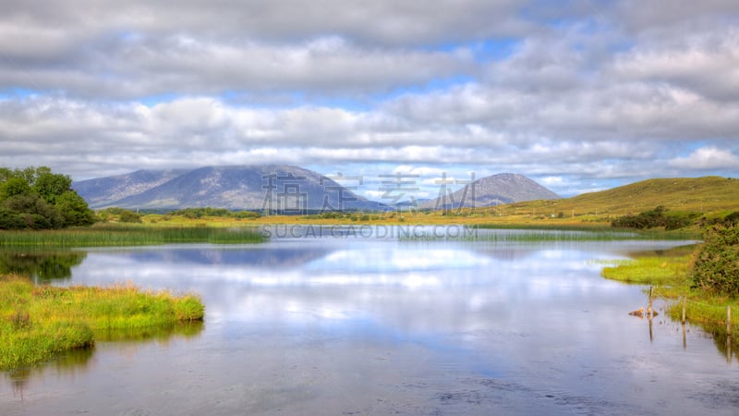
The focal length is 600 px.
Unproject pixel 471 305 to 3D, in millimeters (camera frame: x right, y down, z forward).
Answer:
(4904, 4682, 28734)

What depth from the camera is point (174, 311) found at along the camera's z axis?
23172mm

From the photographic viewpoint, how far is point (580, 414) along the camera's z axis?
1332cm

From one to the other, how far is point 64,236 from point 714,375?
65.8 meters

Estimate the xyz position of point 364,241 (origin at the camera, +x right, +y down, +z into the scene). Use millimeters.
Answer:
(-672, 4460, 79125)

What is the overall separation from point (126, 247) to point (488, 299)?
47.1m

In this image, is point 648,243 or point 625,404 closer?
point 625,404

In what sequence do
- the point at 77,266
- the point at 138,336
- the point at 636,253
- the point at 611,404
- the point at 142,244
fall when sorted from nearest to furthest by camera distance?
the point at 611,404, the point at 138,336, the point at 77,266, the point at 636,253, the point at 142,244

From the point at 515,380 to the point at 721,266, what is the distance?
14.4 metres

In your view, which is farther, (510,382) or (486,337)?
(486,337)

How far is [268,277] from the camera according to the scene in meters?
39.4

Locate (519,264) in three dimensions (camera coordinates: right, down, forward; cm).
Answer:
(1222, 462, 4869)

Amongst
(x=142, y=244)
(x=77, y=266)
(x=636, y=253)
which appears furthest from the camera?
(x=142, y=244)

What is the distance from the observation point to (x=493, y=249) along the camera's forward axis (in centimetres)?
6438

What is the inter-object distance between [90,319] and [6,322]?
3.34m

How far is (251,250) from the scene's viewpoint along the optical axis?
62.7 metres

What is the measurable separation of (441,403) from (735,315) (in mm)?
13901

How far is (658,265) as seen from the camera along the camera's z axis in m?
40.2

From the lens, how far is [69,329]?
18.4 metres

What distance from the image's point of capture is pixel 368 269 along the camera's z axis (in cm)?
4472

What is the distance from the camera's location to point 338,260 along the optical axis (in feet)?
172

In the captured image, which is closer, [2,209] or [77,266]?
[77,266]

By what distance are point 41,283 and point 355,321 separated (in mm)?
19970
